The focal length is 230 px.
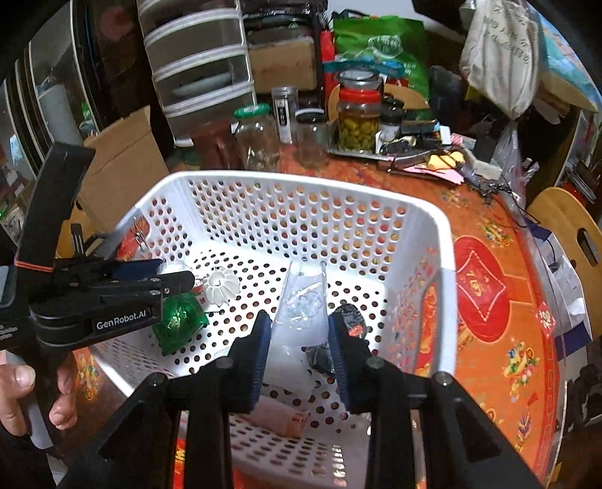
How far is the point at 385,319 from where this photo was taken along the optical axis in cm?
22.9

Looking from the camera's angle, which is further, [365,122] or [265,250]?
[365,122]

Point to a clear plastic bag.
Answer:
(303,301)

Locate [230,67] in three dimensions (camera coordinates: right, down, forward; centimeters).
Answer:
(-14.7, -41.6, 35.9)

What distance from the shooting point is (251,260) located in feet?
0.973

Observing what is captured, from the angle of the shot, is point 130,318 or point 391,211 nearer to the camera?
point 130,318

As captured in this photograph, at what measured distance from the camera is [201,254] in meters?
0.309

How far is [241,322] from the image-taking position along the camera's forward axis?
24.0 centimetres

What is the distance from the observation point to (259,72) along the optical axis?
65.6 cm

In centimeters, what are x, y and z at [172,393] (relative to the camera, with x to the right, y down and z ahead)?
(-4.4, 4.8, 6.2)

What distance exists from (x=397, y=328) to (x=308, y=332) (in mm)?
115

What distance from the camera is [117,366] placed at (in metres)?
0.111

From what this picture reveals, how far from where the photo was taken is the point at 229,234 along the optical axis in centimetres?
29.5

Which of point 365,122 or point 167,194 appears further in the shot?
point 365,122

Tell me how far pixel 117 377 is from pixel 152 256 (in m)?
0.179

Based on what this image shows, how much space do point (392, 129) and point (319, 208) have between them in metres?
0.378

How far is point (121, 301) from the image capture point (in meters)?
0.096

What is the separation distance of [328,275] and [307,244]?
44mm
